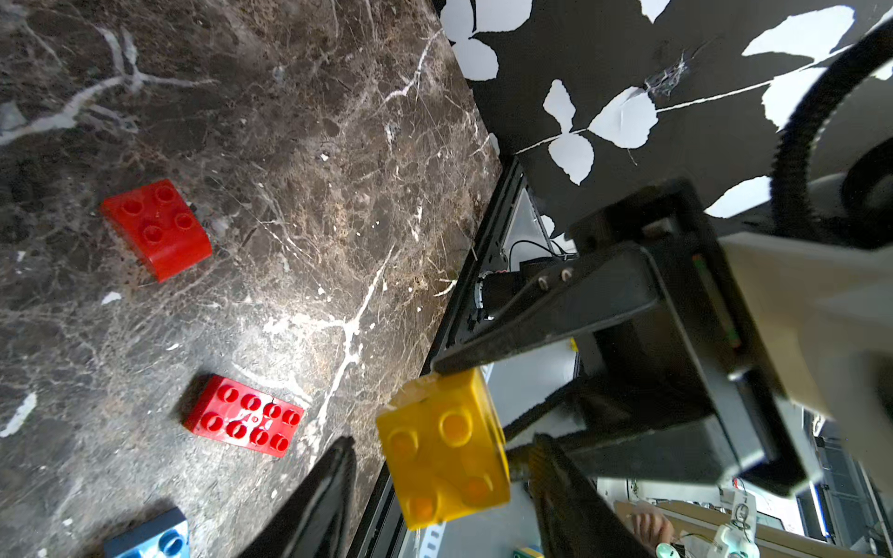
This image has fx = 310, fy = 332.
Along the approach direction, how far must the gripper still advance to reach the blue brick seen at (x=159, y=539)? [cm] 2.7 cm.
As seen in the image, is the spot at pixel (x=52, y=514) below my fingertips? Yes.
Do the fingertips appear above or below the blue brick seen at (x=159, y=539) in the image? Above.
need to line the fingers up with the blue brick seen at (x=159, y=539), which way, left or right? Left.
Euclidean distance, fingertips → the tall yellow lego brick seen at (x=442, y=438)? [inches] 0.4 in.
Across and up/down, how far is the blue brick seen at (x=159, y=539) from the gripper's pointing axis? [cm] Left: 15.1 cm, down: 11.0 cm.
